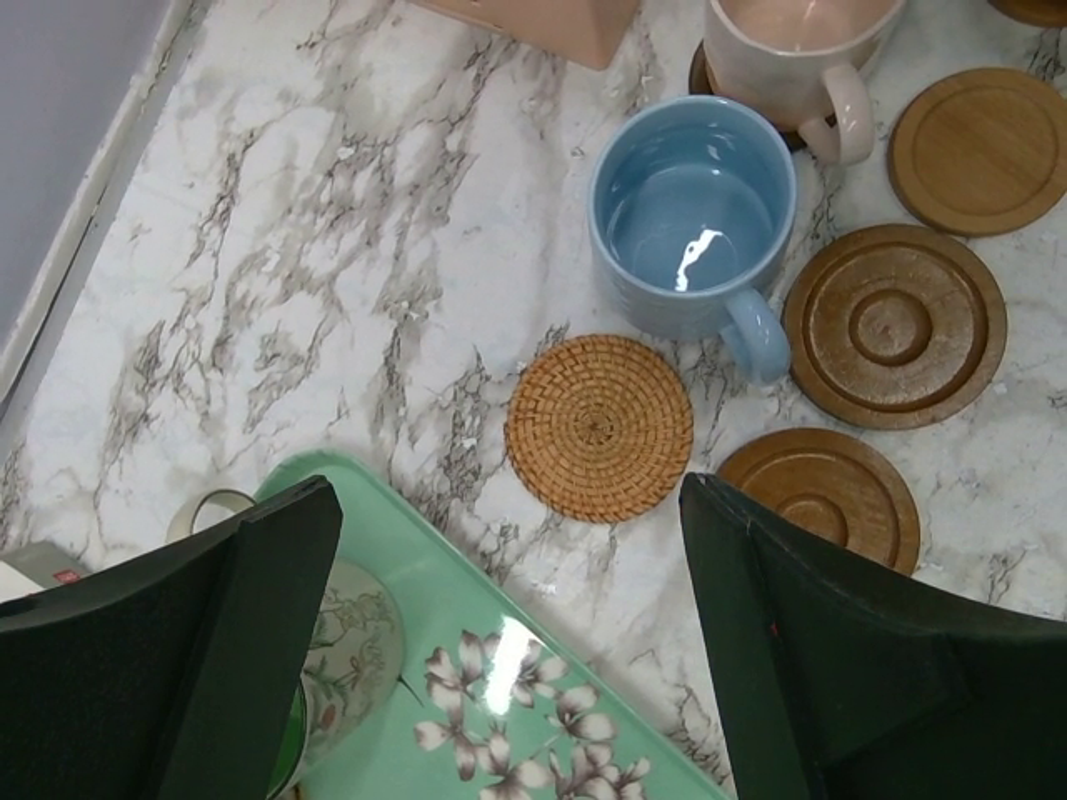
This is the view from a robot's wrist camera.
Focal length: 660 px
(1) Which would the camera see as farther away: the pale pink glossy ceramic mug at (794, 59) or the round woven rattan coaster at (597, 432)?
Solution: I'd go with the round woven rattan coaster.
(2) What would you say the width of the round woven rattan coaster at (597, 432) is?
Solution: roughly 10.5 cm
(3) Let me know the depth of the mint-green floral tray at (502, 717).
Solution: That's 37.6 cm.
(4) what is distance of the ribbed light blue ceramic mug at (694, 182) to the camera
Solution: Depth: 34.8 cm.
